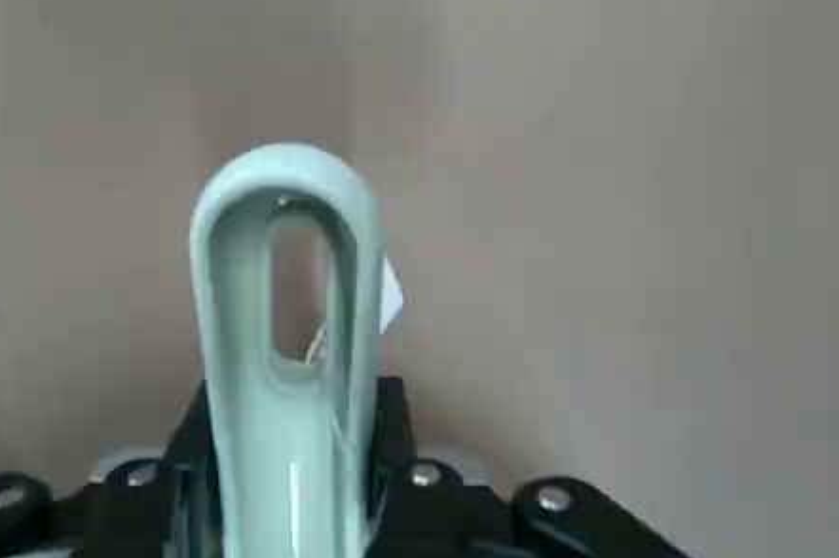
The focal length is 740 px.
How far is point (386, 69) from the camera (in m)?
0.24
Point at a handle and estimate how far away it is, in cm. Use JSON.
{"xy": [289, 418], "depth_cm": 15.9}
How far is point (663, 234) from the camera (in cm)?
24.3
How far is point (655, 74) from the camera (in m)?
0.24
